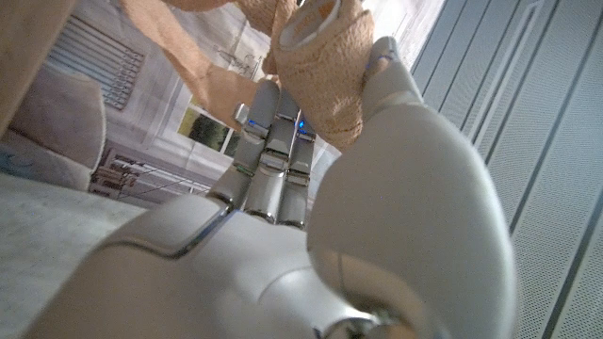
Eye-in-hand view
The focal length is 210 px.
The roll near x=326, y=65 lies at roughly 9.6 cm from the camera.
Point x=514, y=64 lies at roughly 122.8 cm from the camera.
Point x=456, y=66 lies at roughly 152.7 cm from the camera.
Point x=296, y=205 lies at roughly 12.3 cm from the camera.
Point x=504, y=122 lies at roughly 115.3 cm from the camera.
